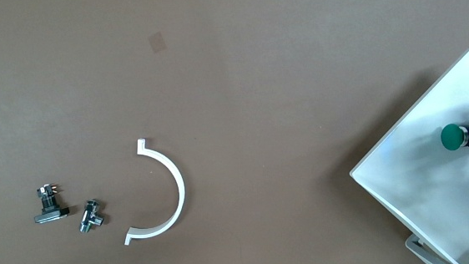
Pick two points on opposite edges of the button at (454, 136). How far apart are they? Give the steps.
True size ≈ 4.0 cm
Edge pixels: (454, 124), (454, 149)
Size in pixels = 149 − 124 = 25 px
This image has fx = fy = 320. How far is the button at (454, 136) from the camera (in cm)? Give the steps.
Distance from the camera = focal length × true size ÷ size in pixels = 320 × 4.0 ÷ 25 = 51.2 cm
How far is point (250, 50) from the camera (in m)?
0.54
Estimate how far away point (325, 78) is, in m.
0.54
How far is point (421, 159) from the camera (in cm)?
51.2
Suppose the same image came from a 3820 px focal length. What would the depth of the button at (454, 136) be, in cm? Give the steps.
Distance from the camera = focal length × true size ÷ size in pixels = 3820 × 4.0 ÷ 25 = 611.2 cm
